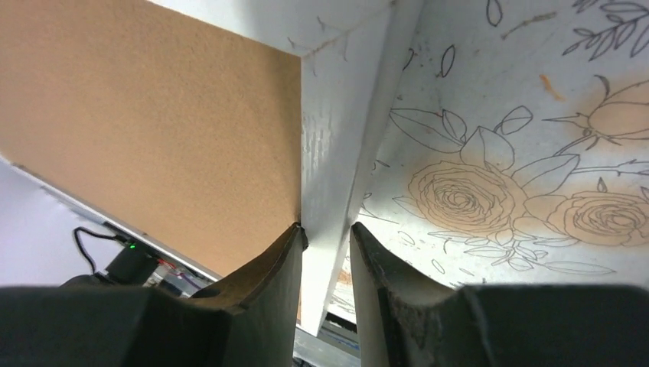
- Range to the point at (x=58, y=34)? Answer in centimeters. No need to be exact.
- roughly 13 centimeters
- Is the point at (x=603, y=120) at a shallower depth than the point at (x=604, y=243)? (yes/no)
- yes
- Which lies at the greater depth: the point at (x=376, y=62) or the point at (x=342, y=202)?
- the point at (x=342, y=202)
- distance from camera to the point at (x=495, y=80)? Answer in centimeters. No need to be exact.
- roughly 8 centimeters
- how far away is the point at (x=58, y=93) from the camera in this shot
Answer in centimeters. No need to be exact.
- roughly 18 centimeters
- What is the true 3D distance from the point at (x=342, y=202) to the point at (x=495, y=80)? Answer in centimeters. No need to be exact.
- roughly 6 centimeters
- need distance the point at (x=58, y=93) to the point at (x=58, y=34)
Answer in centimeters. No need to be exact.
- roughly 6 centimeters
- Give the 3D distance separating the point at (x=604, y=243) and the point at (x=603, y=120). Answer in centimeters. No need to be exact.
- roughly 5 centimeters
